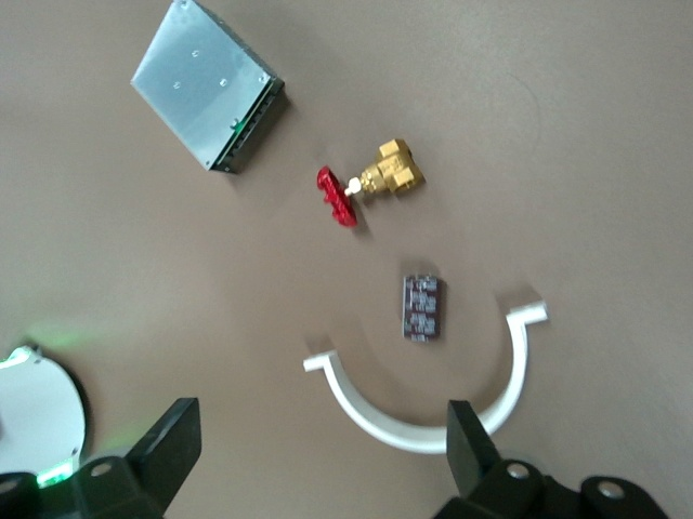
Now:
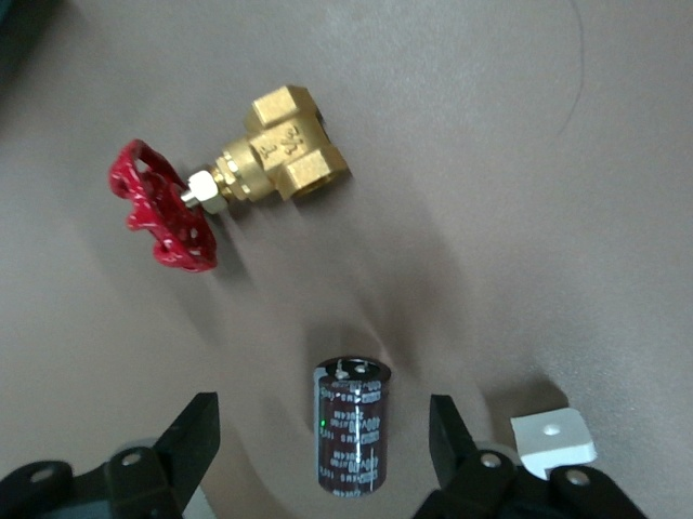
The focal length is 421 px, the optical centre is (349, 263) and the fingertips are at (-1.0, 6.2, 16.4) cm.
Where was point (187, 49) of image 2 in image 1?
[347, 124]
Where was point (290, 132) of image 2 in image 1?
[395, 160]
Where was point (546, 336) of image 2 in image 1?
[528, 262]
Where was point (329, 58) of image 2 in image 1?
[415, 125]
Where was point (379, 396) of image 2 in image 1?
[436, 287]
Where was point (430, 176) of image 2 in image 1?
[464, 180]
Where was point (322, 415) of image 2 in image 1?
[406, 298]
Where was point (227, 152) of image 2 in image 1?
[366, 169]
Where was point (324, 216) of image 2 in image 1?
[411, 202]
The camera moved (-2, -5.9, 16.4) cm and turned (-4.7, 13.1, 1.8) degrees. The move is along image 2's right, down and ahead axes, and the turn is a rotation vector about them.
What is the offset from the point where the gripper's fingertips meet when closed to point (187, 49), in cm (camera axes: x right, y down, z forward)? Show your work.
Same point in image 1: (347, 124)
Lens distortion: small
With the camera's turn undone = (347, 124) rotated by (4.7, -13.1, -1.8) degrees = (242, 81)
Shift in x = 242 − 187 = 55 px
Pixels from centre = 242 − 349 = -107 px
Depth = (focal length × move right − pixels from centre × move ahead) / shift = (421 × (-2) − (-107) × 16.4) / 55 = (-842 − (-1754.8)) / 55 = 912.8 / 55 = 16.6 cm
Right of the camera = (x − centre x) × depth / focal length = (187 − 349) × 16.6 / 421 = -6.4 cm
Down from the camera = (y − centre y) × depth / focal length = (49 − 263) × 16.6 / 421 = -8.4 cm
From the fingertips = (right, down, depth) − fingertips = (-6.4, -8.4, 16.6) − (-1.0, 6.2, 16.4) = (-5.4, -14.6, 0.2) cm
Is that point where the fingertips would close? no
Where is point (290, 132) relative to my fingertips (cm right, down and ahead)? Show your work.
Same point in image 1: (395, 160)
Lens distortion: small, but the point shifts too little to triangulate reliably
Depth by eye ≈ 14.5 cm
Right of the camera = (x − centre x) × depth / focal length = (290 − 349) × 14.5 / 421 = -2.0 cm
Down from the camera = (y − centre y) × depth / focal length = (132 − 263) × 14.5 / 421 = -4.5 cm
From the fingertips = (right, down, depth) − fingertips = (-2.0, -4.5, 14.5) − (-1.0, 6.2, 16.4) = (-1.0, -10.7, -1.9) cm
Is that point where the fingertips would close? no
